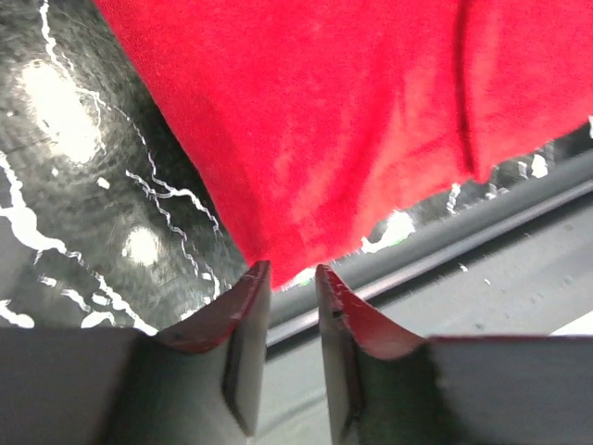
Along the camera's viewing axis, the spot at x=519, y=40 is 15.5cm out.
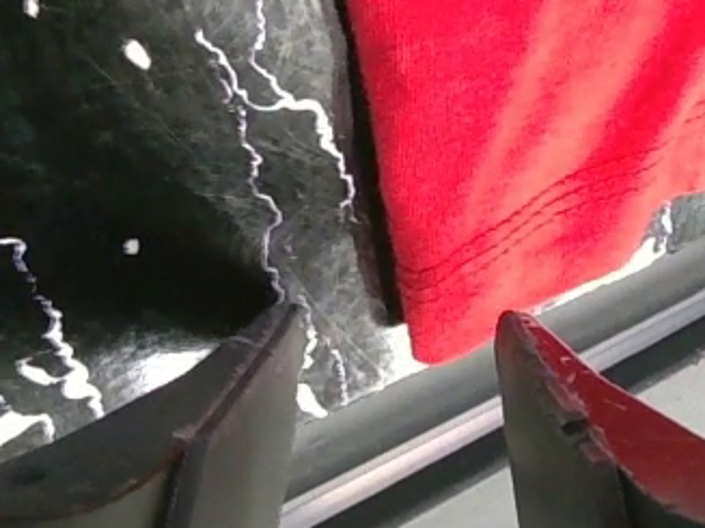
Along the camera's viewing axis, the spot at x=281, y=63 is 12.8cm out.
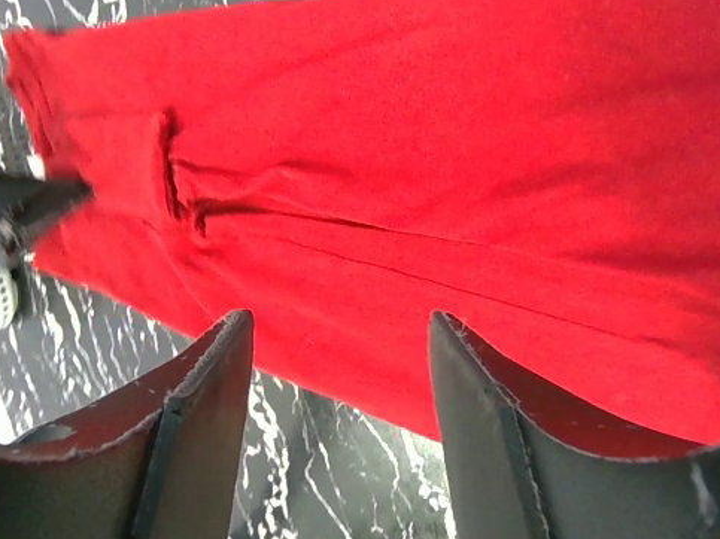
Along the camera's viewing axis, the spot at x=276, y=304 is 37.0cm out.
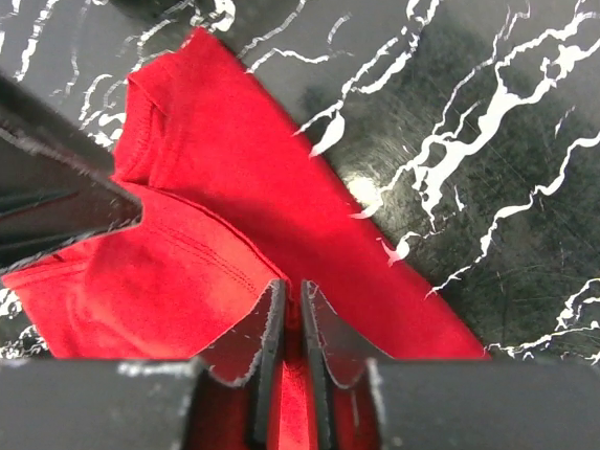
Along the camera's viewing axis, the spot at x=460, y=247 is 19.0cm out.
